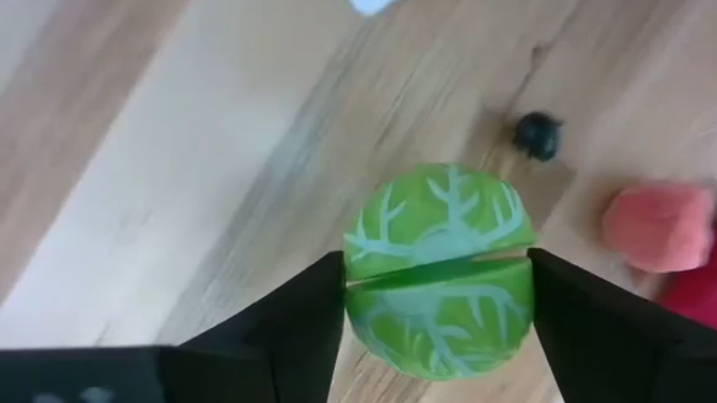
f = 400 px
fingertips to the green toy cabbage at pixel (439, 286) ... 2.3 cm
